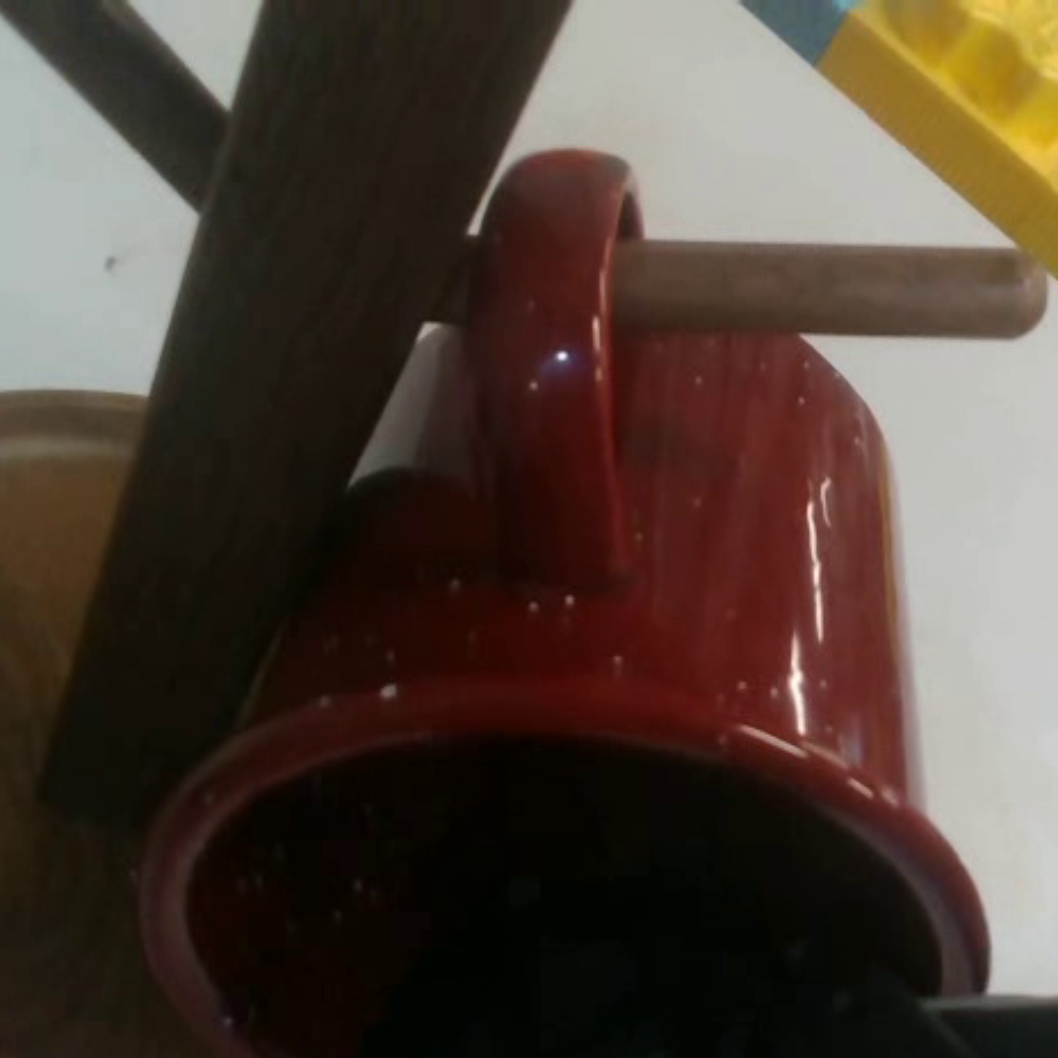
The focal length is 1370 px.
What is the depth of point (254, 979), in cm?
18.0
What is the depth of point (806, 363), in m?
0.19
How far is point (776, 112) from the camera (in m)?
0.48
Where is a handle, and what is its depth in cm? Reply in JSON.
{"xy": [536, 336], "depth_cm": 13.7}
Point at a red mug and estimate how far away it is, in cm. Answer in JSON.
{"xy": [591, 655], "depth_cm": 13.9}
